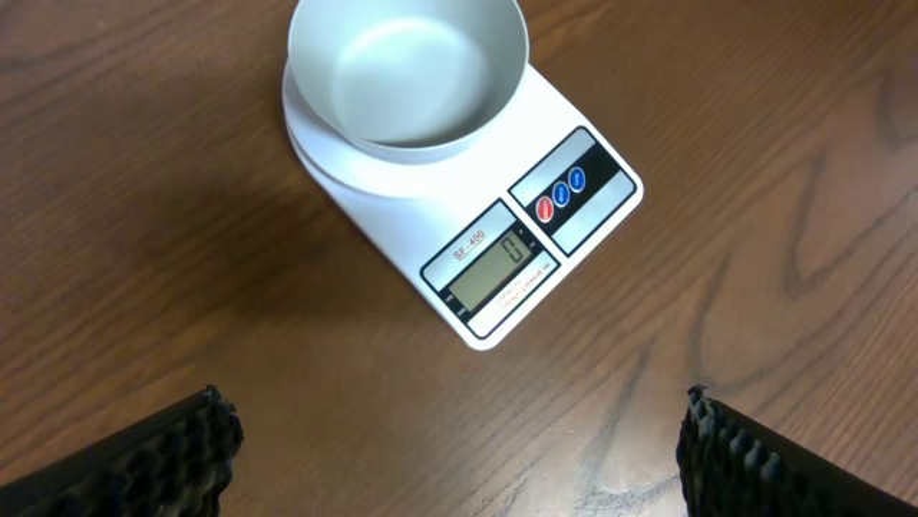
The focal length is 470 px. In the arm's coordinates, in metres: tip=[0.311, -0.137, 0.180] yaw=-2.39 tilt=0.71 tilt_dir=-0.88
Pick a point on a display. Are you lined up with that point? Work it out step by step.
Display: pixel (508, 253)
Spot straight below the gripper: (444, 395)
Offset right in the picture ~ 0.036 m
Offset up in the picture ~ 0.081 m
Picture right, in the arm's axes = (cos(yaw), sin(yaw)) = (cos(-2.39), sin(-2.39)) = (-0.731, -0.683)
Picture up, in the arm's axes = (-sin(yaw), cos(yaw)) = (0.683, -0.731)
Move = offset right * picture right + offset up * picture up = 0.036 * (-0.731, -0.683) + 0.081 * (0.683, -0.731) = (0.029, -0.084) m
Goal = tip + move = (0.311, -0.137) + (0.029, -0.084) = (0.340, -0.221) m
Length of the move = sqrt(0.029**2 + (-0.084)**2) = 0.089 m
Lined up (within 0.02 m)? 0.089 >= 0.02, so no
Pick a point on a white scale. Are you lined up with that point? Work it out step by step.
White scale: pixel (485, 221)
Spot straight below the gripper: (444, 395)
Offset right in the picture ~ 0.022 m
Offset up in the picture ~ 0.100 m
Picture right, in the arm's axes = (cos(yaw), sin(yaw)) = (cos(-2.39), sin(-2.39)) = (-0.731, -0.683)
Picture up, in the arm's axes = (-sin(yaw), cos(yaw)) = (0.683, -0.731)
Move = offset right * picture right + offset up * picture up = 0.022 * (-0.731, -0.683) + 0.100 * (0.683, -0.731) = (0.052, -0.088) m
Goal = tip + move = (0.311, -0.137) + (0.052, -0.088) = (0.363, -0.225) m
Length of the move = sqrt(0.052**2 + (-0.088)**2) = 0.102 m
Lined up (within 0.02 m)? 0.102 >= 0.02, so no
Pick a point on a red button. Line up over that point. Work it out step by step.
Red button: pixel (542, 207)
Spot straight below the gripper: (444, 395)
Offset right in the picture ~ 0.058 m
Offset up in the picture ~ 0.110 m
Picture right, in the arm's axes = (cos(yaw), sin(yaw)) = (cos(-2.39), sin(-2.39)) = (-0.731, -0.683)
Picture up, in the arm's axes = (-sin(yaw), cos(yaw)) = (0.683, -0.731)
Move = offset right * picture right + offset up * picture up = 0.058 * (-0.731, -0.683) + 0.110 * (0.683, -0.731) = (0.033, -0.120) m
Goal = tip + move = (0.311, -0.137) + (0.033, -0.120) = (0.344, -0.257) m
Length of the move = sqrt(0.033**2 + (-0.120)**2) = 0.124 m
Lined up before moving (within 0.02 m)? 0.124 >= 0.02, so no
